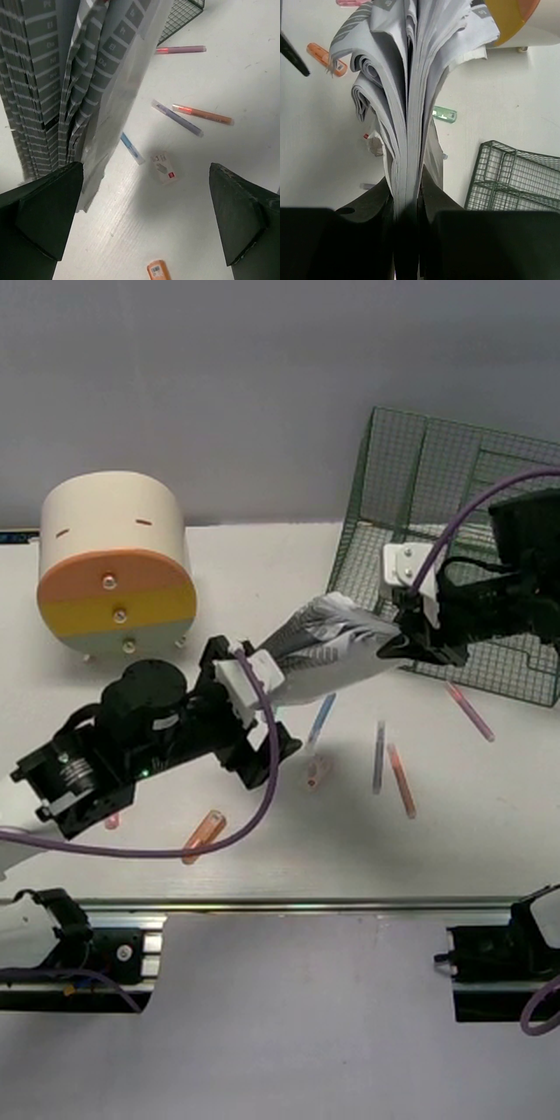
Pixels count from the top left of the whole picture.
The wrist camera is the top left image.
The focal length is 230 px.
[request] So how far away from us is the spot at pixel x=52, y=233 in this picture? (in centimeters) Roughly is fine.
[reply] 11 centimeters
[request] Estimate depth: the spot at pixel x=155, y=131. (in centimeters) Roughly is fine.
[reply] 44 centimeters
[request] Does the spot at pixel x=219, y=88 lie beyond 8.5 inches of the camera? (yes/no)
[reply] yes
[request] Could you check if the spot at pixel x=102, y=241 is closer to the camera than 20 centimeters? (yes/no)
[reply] no
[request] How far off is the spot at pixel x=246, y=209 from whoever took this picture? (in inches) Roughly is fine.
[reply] 3 inches
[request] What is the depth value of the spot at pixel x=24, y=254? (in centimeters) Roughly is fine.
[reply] 9 centimeters
